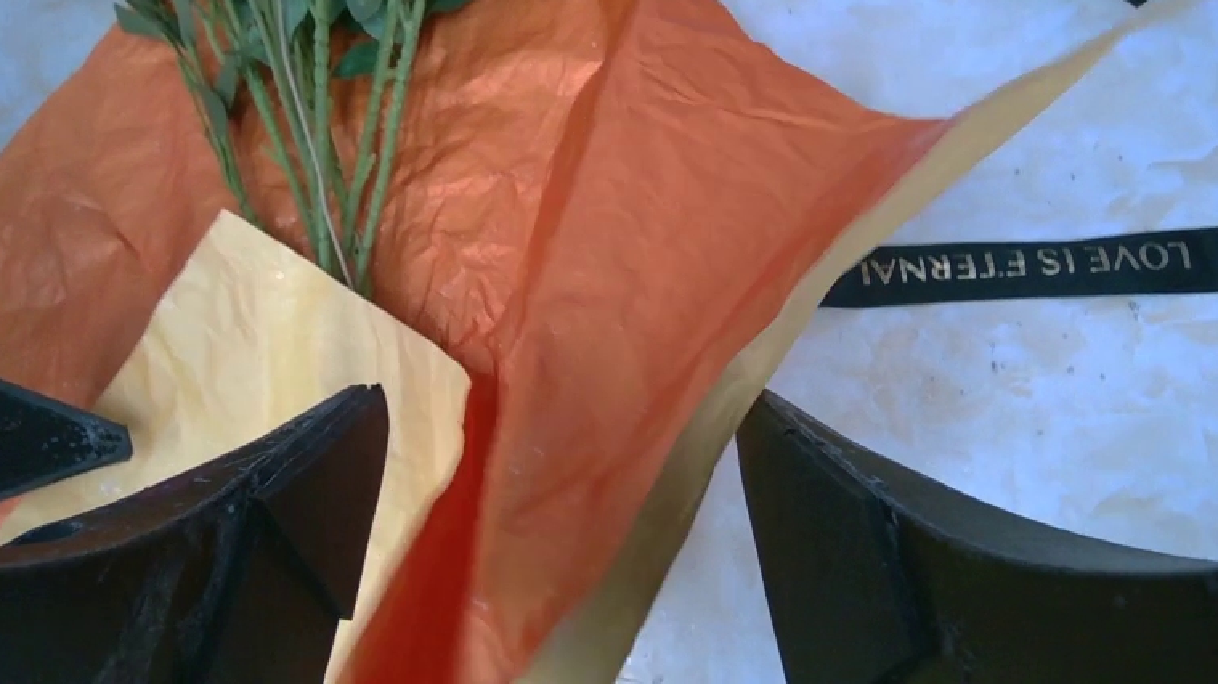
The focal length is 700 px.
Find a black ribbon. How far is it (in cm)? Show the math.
Pixel: (1185, 259)
Opposite edges: (1036, 243), (1039, 297)
Span in the image = sqrt((1039 - 1036)**2 + (297 - 243)**2) = 54 px
Actual span ~ 2.0 cm
Distance from the camera = focal length * actual span / span in the image = 700 * 2.0 / 54 = 25.9 cm
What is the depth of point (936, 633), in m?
0.067
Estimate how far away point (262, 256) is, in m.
0.283
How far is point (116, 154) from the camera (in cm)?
36.9
